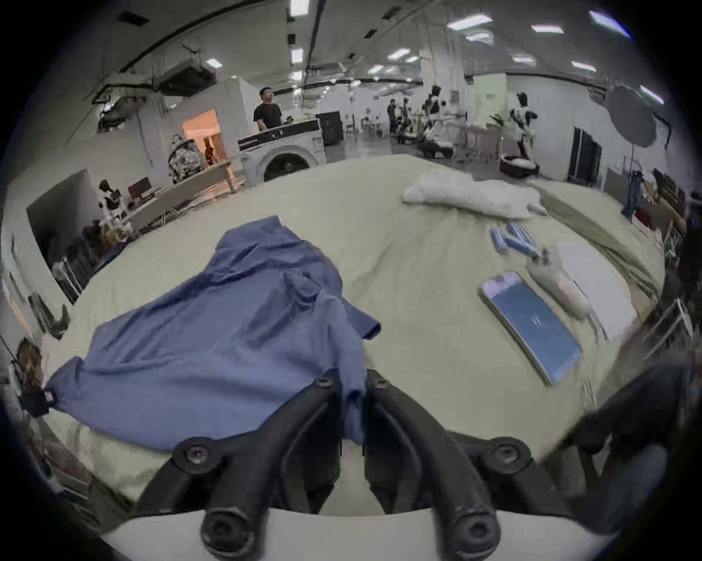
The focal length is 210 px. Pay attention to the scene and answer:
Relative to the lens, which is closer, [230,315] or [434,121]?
[230,315]

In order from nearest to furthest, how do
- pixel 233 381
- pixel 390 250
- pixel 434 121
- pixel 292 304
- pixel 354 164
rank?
1. pixel 233 381
2. pixel 292 304
3. pixel 390 250
4. pixel 354 164
5. pixel 434 121

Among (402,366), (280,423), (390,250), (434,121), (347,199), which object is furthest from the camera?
(434,121)

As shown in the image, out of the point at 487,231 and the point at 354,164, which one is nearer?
the point at 487,231

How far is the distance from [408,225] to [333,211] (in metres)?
0.18

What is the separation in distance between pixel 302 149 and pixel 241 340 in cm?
139.1

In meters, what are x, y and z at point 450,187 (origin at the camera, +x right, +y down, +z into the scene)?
(0.224, -0.209, 0.400)

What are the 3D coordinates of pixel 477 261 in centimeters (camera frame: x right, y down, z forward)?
(18.6, -2.8, 26.9)

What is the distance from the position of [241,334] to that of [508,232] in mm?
449

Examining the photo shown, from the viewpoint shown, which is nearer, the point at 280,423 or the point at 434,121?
the point at 280,423

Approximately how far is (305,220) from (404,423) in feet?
1.44

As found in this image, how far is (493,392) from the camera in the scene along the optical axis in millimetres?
143

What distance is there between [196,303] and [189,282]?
5.1cm

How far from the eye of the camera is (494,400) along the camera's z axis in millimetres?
138

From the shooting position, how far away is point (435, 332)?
0.20 m

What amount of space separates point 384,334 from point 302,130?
142.4 cm

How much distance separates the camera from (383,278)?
0.27 meters

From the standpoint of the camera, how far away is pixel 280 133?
108.7cm

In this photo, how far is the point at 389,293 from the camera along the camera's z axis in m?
0.25

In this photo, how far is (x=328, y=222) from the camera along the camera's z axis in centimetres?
41.3

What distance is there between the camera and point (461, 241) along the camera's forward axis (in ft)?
1.02

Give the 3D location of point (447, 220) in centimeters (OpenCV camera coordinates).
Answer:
(18.7, -11.6, 36.4)

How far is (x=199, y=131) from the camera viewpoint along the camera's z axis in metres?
3.65
